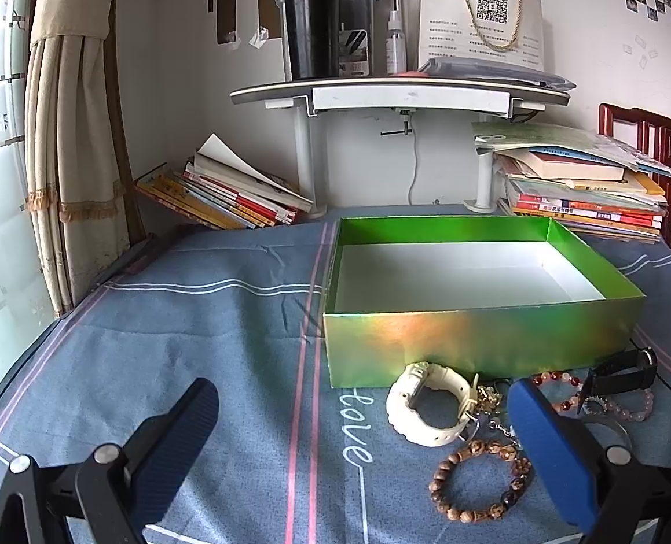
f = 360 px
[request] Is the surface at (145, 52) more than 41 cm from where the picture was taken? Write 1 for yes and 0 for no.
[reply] 1
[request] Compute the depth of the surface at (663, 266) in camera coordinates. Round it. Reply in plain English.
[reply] The camera is 39 cm from the surface at (663, 266).
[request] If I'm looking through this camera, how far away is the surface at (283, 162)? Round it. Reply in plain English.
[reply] It's about 70 cm away.
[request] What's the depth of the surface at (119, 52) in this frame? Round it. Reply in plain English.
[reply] Looks like 46 cm.
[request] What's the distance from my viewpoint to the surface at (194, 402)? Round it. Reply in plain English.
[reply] Roughly 9 cm from the viewpoint.
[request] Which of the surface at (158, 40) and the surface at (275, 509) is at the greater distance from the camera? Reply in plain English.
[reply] The more distant is the surface at (158, 40).
